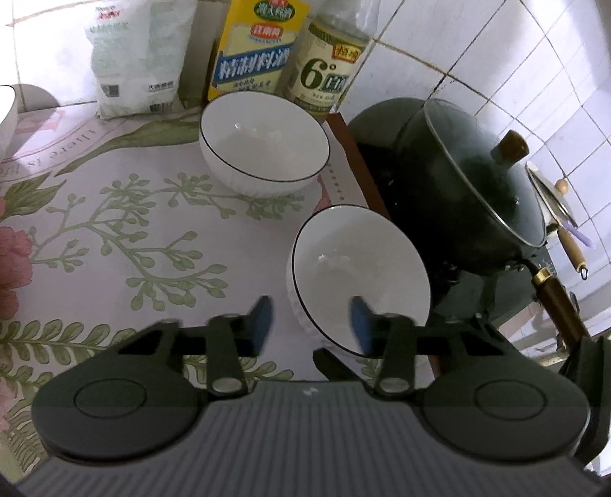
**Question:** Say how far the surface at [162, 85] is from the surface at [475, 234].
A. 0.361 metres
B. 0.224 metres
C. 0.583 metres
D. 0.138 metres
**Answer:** A.

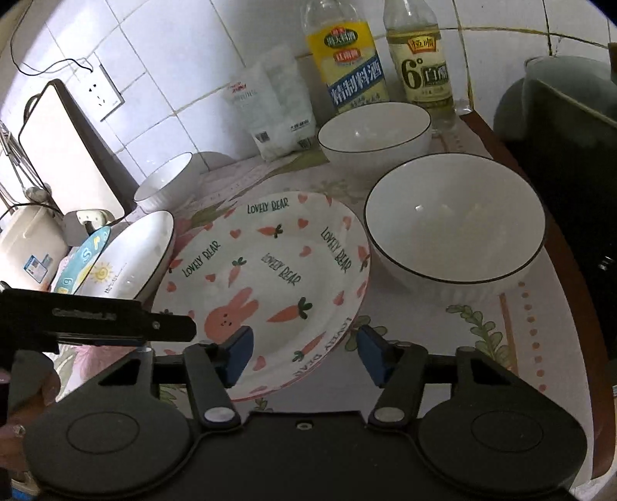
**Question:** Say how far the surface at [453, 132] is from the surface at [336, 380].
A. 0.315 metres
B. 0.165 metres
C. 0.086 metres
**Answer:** A.

